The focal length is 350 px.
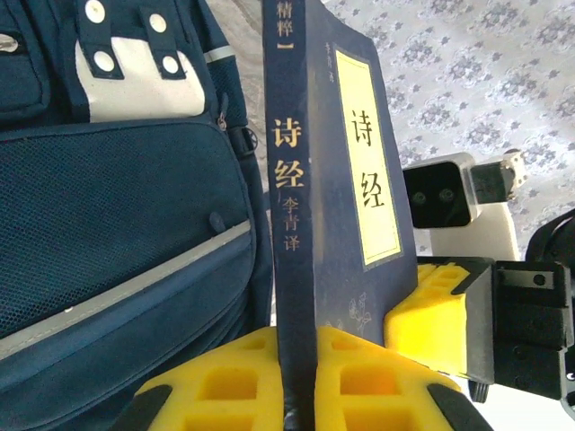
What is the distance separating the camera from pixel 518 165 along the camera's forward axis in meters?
0.207

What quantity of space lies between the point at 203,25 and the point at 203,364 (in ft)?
1.216

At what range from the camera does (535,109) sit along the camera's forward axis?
0.541m

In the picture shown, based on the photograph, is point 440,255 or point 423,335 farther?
point 440,255

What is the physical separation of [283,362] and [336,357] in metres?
0.011

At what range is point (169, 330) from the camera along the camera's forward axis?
9.71 inches

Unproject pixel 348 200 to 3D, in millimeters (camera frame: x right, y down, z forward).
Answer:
(23, -6, 142)

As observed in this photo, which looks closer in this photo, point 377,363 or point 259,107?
point 377,363

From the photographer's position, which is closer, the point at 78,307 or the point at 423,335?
the point at 423,335

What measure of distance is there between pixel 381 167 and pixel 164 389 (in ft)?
0.438

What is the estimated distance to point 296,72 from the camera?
0.228 feet

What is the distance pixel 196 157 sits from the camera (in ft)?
0.978

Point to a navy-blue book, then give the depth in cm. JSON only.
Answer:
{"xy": [359, 153], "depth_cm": 15.4}

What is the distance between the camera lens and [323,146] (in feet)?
0.430

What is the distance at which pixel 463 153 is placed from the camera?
0.212 m

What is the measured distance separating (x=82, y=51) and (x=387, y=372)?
0.270 metres

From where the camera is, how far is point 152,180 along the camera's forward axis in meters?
0.266

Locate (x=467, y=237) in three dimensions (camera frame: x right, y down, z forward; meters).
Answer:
(0.112, 0.014, 0.223)
